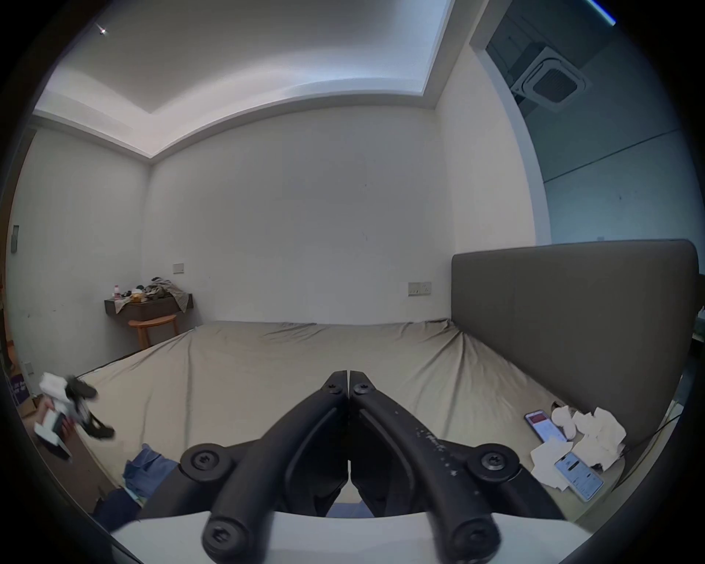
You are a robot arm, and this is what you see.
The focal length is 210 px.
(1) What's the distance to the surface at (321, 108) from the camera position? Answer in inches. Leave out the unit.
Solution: 55.9
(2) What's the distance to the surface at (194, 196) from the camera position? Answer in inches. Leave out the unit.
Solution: 59.7
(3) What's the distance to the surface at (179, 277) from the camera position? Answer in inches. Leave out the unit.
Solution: 62.5
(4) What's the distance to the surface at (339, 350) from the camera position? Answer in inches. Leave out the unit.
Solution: 41.5
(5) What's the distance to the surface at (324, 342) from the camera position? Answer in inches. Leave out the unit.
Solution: 45.9
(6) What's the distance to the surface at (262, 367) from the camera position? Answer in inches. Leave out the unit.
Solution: 33.3
